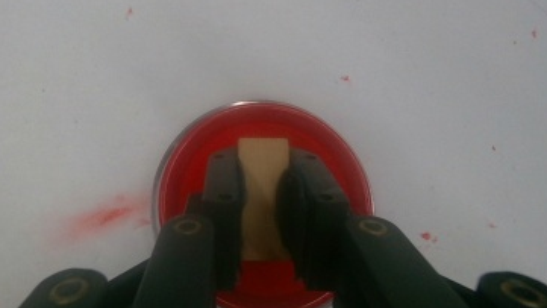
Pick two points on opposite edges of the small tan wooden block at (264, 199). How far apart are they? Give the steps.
Real size ≈ 3.4 cm
Edge pixels: (264, 138), (264, 260)
Size in the image = 260 − 138 = 122 px
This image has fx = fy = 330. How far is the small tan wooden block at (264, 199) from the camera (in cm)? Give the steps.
Distance from the camera = focal length × real size / size in the image = 330 × 3.4 / 122 = 9.2 cm
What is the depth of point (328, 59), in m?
0.151
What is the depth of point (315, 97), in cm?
14.5
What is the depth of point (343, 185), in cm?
12.3
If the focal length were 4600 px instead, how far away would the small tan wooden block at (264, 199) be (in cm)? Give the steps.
Distance from the camera = focal length × real size / size in the image = 4600 × 3.4 / 122 = 128.2 cm
